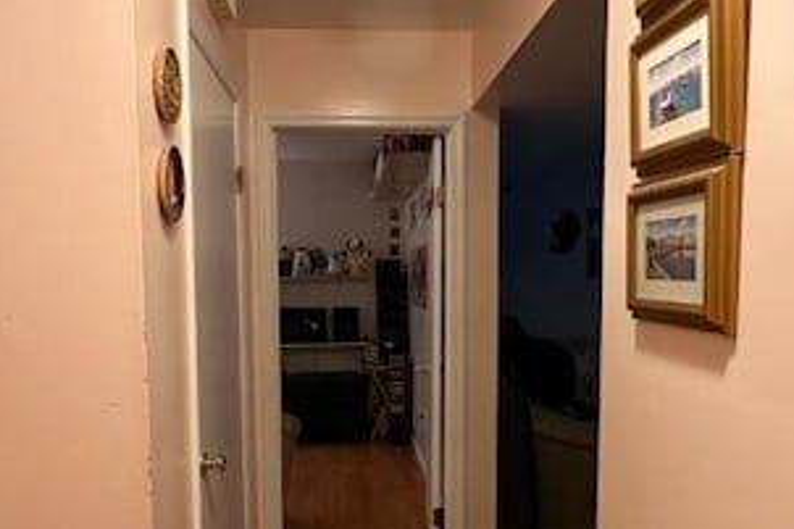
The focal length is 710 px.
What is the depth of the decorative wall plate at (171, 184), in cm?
156.7
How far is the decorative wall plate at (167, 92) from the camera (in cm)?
153.4
